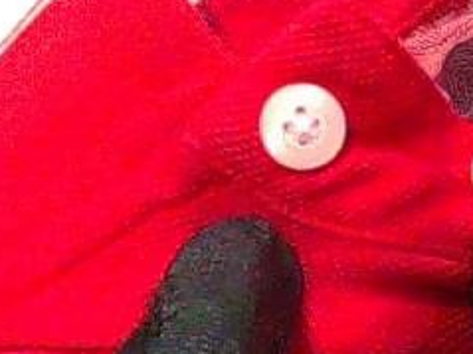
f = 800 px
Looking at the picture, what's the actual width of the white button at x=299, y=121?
About 1.1 cm
